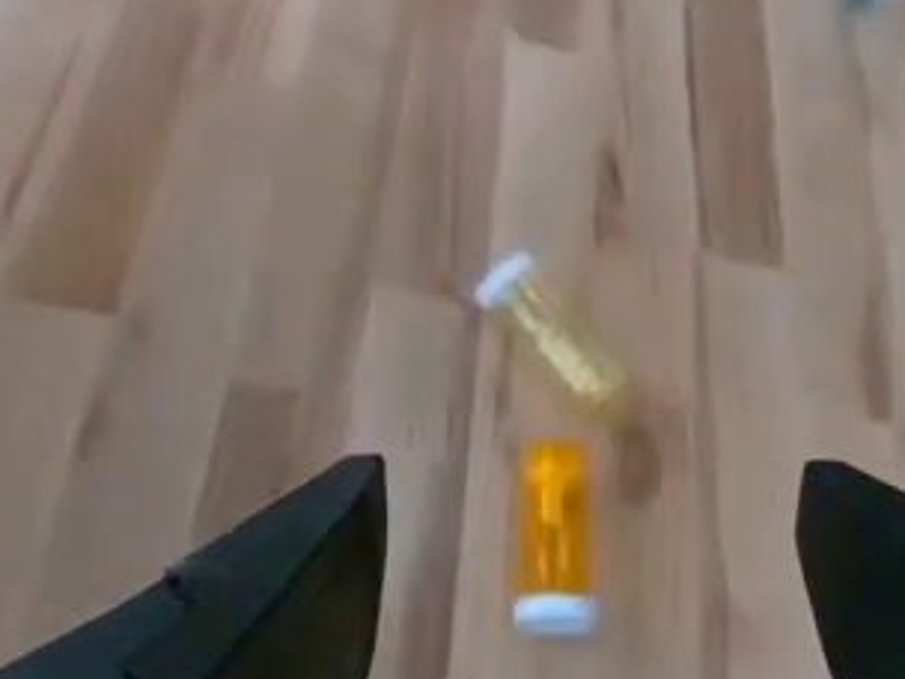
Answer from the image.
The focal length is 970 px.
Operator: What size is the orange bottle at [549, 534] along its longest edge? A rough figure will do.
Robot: 65 mm
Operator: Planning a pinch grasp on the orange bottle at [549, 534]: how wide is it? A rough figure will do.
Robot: 27 mm
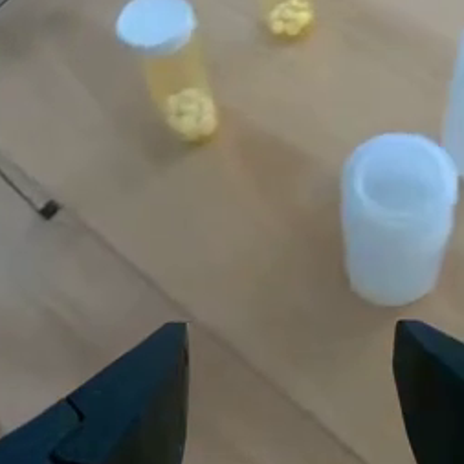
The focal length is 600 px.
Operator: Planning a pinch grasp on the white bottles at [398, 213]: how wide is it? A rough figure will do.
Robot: 32 mm
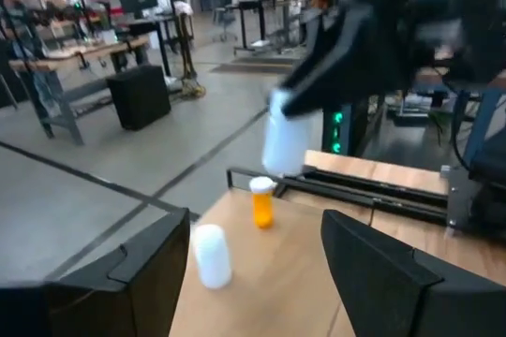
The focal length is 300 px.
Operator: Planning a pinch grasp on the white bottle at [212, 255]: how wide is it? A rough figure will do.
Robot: 33 mm
